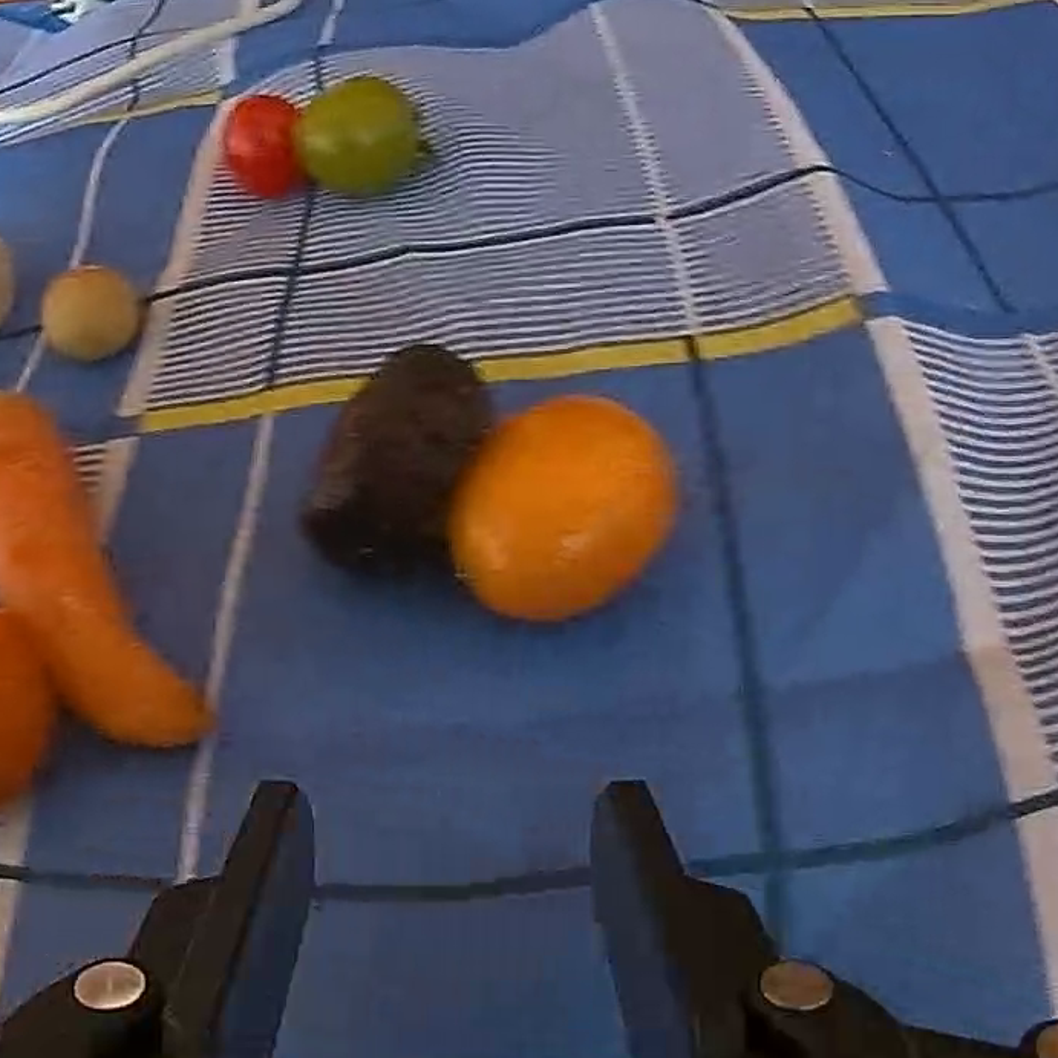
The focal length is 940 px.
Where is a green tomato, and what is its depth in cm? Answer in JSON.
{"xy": [355, 138], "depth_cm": 23.0}
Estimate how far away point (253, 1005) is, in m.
0.082
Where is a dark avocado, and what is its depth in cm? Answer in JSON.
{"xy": [406, 435], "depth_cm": 15.1}
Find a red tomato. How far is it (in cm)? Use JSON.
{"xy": [261, 160], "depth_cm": 24.3}
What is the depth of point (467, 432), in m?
0.151
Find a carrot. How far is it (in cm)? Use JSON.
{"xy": [6, 457], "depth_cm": 18.1}
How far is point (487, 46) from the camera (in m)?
0.277
